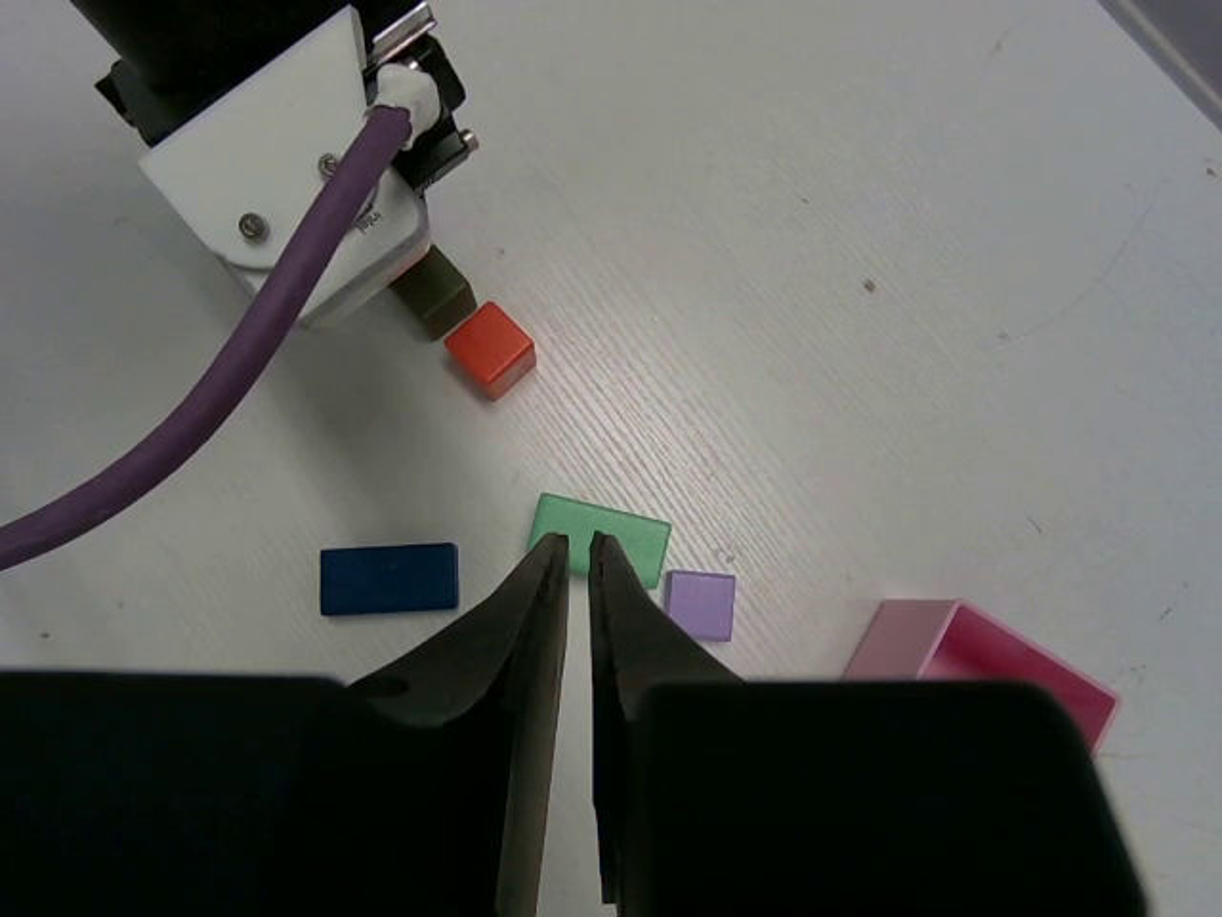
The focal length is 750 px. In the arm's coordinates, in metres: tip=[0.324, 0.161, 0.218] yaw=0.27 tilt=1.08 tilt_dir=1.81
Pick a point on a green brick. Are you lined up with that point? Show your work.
Green brick: pixel (642, 535)
Where the gripper would land if lowered vertically: (573, 589)
Error right in the image: about 0.029 m
Error up in the image: about 0.022 m
Image right, in the arm's axes = (cos(yaw), sin(yaw)) = (cos(0.27), sin(0.27)) = (0.964, 0.267)
Image up, in the arm's axes = (-sin(yaw), cos(yaw)) = (-0.267, 0.964)
Move = error right * image right + error up * image up = 0.029 * (0.964, 0.267) + 0.022 * (-0.267, 0.964) = (0.022, 0.029) m
New position = tip + move = (0.324, 0.161) + (0.022, 0.029) = (0.346, 0.190) m
Distance to move = sqrt(0.022^2 + 0.029^2) = 0.036 m
Lined up (within 0.02 m)? 0.036 >= 0.02, so no
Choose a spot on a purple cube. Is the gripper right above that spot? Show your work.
Purple cube: pixel (697, 597)
Where the gripper would land if lowered vertically: (573, 589)
Error right in the image: about 0.056 m
Error up in the image: about -0.003 m
Image right, in the arm's axes = (cos(yaw), sin(yaw)) = (cos(0.27), sin(0.27)) = (0.964, 0.267)
Image up, in the arm's axes = (-sin(yaw), cos(yaw)) = (-0.267, 0.964)
Move = error right * image right + error up * image up = 0.056 * (0.964, 0.267) + (-0.003) * (-0.267, 0.964) = (0.055, 0.012) m
New position = tip + move = (0.324, 0.161) + (0.055, 0.012) = (0.379, 0.173) m
Distance to move = sqrt(0.055^2 + 0.012^2) = 0.056 m
Lined up (within 0.02 m)? 0.056 >= 0.02, so no
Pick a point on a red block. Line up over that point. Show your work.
Red block: pixel (493, 352)
Where the gripper would land if lowered vertically: (573, 589)
Error right in the image: about -0.038 m
Error up in the image: about 0.104 m
Image right, in the arm's axes = (cos(yaw), sin(yaw)) = (cos(0.27), sin(0.27)) = (0.964, 0.267)
Image up, in the arm's axes = (-sin(yaw), cos(yaw)) = (-0.267, 0.964)
Move = error right * image right + error up * image up = -0.038 * (0.964, 0.267) + 0.104 * (-0.267, 0.964) = (-0.064, 0.090) m
New position = tip + move = (0.324, 0.161) + (-0.064, 0.090) = (0.260, 0.251) m
Distance to move = sqrt((-0.064)^2 + 0.090^2) = 0.110 m
Lined up before moving (within 0.02 m)? 0.110 >= 0.02, so no
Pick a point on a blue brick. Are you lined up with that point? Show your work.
Blue brick: pixel (405, 577)
Where the gripper would land if lowered vertically: (573, 589)
Error right in the image: about -0.076 m
Error up in the image: about 0.004 m
Image right, in the arm's axes = (cos(yaw), sin(yaw)) = (cos(0.27), sin(0.27)) = (0.964, 0.267)
Image up, in the arm's axes = (-sin(yaw), cos(yaw)) = (-0.267, 0.964)
Move = error right * image right + error up * image up = -0.076 * (0.964, 0.267) + 0.004 * (-0.267, 0.964) = (-0.074, -0.016) m
New position = tip + move = (0.324, 0.161) + (-0.074, -0.016) = (0.250, 0.145) m
Distance to move = sqrt((-0.074)^2 + (-0.016)^2) = 0.076 m
Lined up (within 0.02 m)? 0.076 >= 0.02, so no
